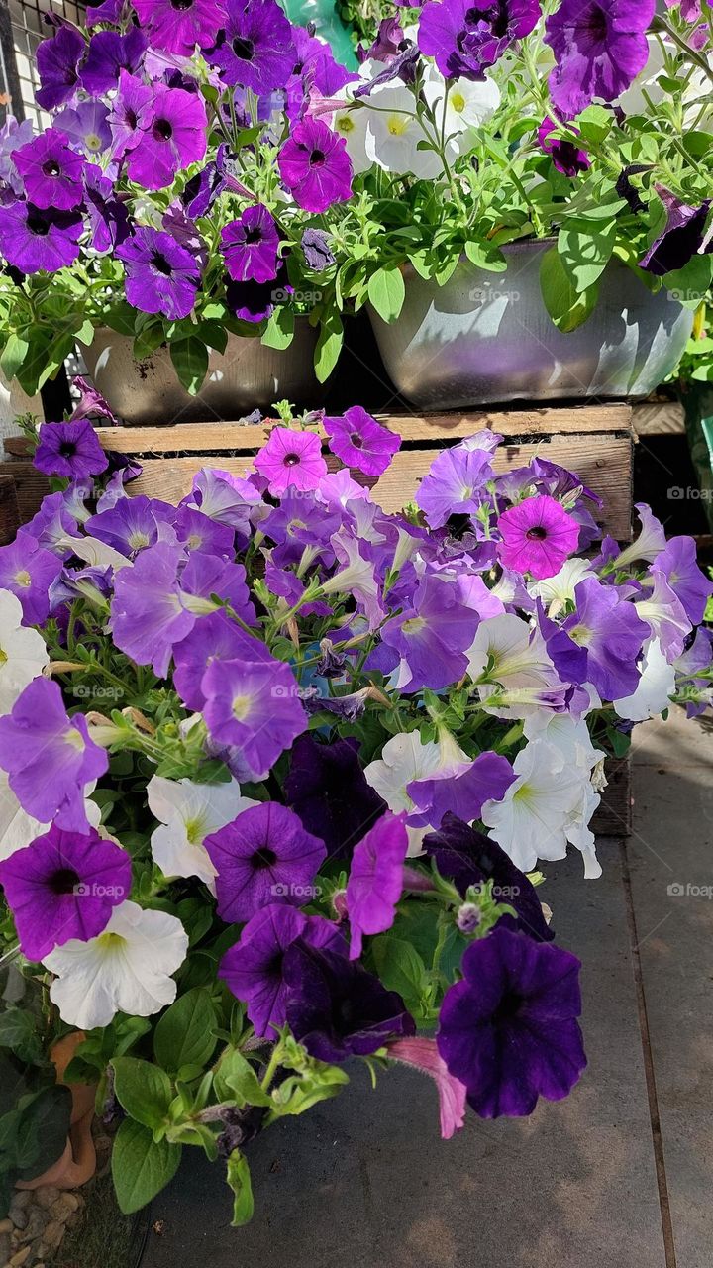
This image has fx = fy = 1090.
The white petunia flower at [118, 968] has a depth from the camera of 53 cm.
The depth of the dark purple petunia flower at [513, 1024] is 49 cm.
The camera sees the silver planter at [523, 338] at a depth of 97 cm.
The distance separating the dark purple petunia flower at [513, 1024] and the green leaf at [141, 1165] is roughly 21 cm.
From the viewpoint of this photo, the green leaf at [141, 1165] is 54 cm away.
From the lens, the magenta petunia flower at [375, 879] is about 49 cm away.
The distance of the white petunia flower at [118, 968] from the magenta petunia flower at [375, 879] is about 14 cm.
